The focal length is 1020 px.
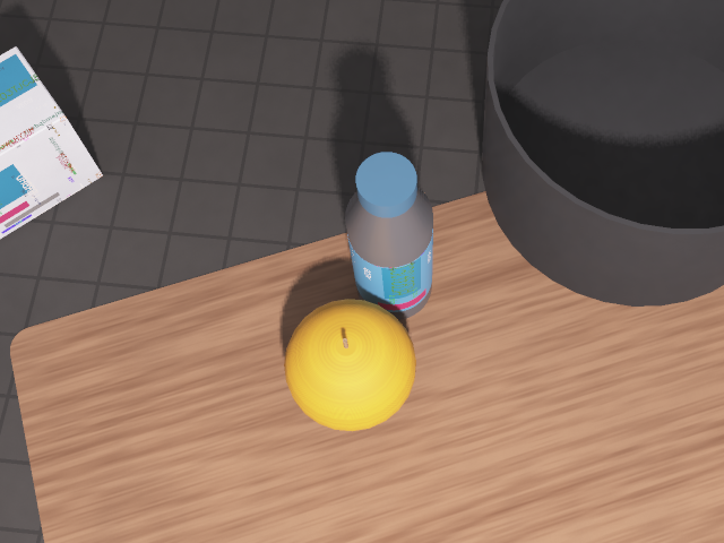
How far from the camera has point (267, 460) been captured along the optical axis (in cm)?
59.7

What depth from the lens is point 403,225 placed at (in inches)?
20.35

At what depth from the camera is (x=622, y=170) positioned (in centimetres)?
64.9

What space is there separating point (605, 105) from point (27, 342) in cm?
39.6

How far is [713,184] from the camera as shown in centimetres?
64.2

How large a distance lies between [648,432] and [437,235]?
175 millimetres

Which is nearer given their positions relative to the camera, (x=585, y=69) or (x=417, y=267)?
(x=417, y=267)

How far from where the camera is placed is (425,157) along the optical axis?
66.6 cm

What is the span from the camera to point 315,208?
2.154 ft

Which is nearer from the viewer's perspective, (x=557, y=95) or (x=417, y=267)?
(x=417, y=267)

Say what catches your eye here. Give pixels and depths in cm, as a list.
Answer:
- bottle (390, 235): 52.0 cm

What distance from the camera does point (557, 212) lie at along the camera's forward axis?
0.545 meters

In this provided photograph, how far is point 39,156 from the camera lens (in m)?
0.618

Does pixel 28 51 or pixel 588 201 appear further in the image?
pixel 28 51

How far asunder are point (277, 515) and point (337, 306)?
12.6cm

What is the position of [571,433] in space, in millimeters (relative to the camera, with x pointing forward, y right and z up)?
(592, 122, -95)

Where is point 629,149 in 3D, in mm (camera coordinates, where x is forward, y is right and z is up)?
(654, 173, 79)

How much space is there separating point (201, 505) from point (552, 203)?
0.858 feet
